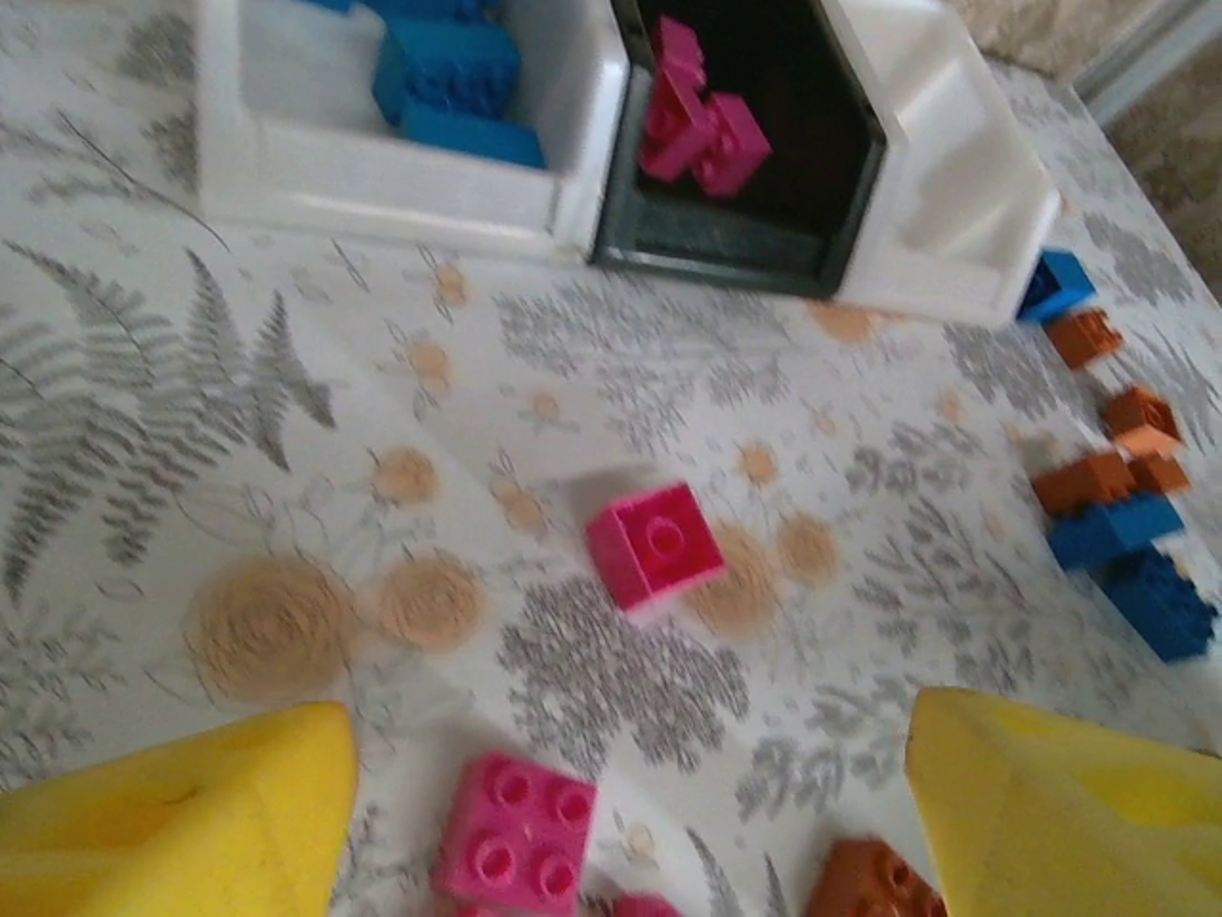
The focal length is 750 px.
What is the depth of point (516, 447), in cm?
24.9
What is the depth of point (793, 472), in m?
0.303
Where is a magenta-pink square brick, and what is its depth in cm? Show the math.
Location: (516, 839)
Opposite edges: (448, 818), (584, 856)
Size in pixels = sqrt((584 - 448)^2 + (856 - 818)^2) = 141 px
Physical size ≈ 3.5 cm
Depth = focal length * physical size / size in pixels = 750 * 3.5 / 141 = 18.6 cm
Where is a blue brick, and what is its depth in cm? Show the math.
Location: (1117, 530)
Opposite edges: (1106, 507), (1125, 555)
Size in pixels = sqrt((1125 - 1106)^2 + (555 - 507)^2) = 52 px
Physical size ≈ 2.3 cm
Depth = focal length * physical size / size in pixels = 750 * 2.3 / 52 = 33.2 cm
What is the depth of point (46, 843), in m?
0.063
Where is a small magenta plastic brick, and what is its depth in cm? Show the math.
Location: (739, 148)
Opposite edges: (724, 195), (745, 102)
Size in pixels = sqrt((745 - 724)^2 + (195 - 102)^2) = 95 px
Physical size ≈ 4.2 cm
Depth = focal length * physical size / size in pixels = 750 * 4.2 / 95 = 33.2 cm
